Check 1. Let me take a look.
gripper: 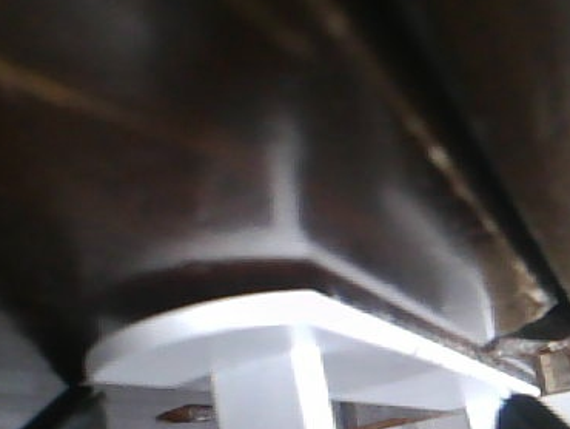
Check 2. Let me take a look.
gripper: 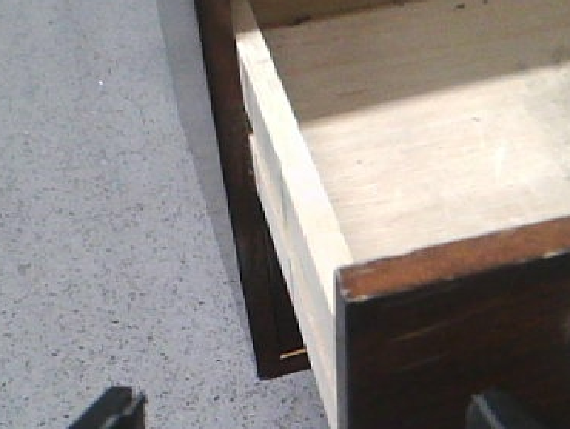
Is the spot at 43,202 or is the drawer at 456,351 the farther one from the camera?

the spot at 43,202

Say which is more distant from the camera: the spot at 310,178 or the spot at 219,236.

the spot at 219,236

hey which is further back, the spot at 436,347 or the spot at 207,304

the spot at 207,304

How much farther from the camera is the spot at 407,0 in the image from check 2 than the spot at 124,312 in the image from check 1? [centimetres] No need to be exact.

20 cm

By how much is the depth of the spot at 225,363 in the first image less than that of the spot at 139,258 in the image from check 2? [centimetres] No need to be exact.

35 cm

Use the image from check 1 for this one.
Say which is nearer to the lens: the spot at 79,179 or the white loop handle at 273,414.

the spot at 79,179

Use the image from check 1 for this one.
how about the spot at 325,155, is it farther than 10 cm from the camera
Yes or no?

no

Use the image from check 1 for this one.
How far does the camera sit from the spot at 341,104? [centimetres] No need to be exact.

5 cm

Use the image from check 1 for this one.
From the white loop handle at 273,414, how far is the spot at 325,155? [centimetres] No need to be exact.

5 cm

